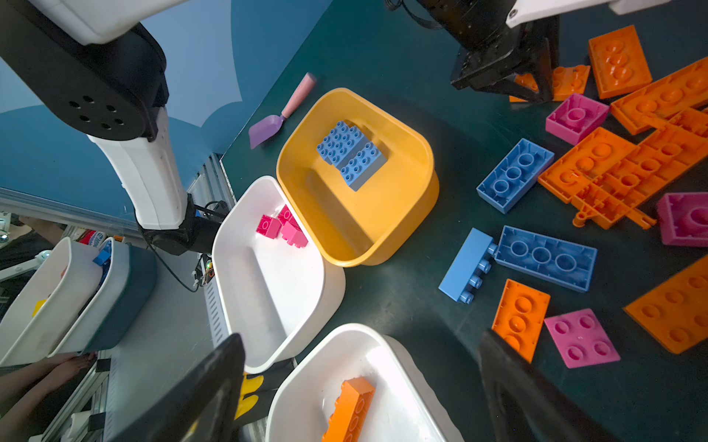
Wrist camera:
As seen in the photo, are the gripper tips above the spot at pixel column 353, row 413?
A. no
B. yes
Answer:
B. yes
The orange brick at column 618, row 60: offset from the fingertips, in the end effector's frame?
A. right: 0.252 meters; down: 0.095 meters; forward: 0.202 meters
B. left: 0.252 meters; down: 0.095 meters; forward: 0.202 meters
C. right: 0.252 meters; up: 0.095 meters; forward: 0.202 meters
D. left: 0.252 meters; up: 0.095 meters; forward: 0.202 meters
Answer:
C. right: 0.252 meters; up: 0.095 meters; forward: 0.202 meters
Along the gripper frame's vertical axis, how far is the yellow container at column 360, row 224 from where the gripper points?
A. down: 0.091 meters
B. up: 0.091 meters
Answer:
A. down: 0.091 meters
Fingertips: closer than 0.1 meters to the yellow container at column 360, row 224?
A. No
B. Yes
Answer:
A. No
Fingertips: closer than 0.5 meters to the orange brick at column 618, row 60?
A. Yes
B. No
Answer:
A. Yes
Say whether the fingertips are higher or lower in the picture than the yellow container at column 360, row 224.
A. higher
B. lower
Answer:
B. lower
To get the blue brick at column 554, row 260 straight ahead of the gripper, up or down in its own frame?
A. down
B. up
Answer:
A. down
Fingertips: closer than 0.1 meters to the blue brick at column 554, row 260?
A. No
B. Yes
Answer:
A. No
